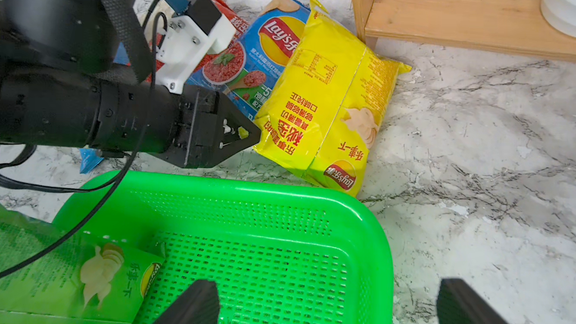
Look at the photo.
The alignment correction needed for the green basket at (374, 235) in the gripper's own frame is 4.5 centimeters right and 9.7 centimeters down.
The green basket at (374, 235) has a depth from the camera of 25.0 centimeters.
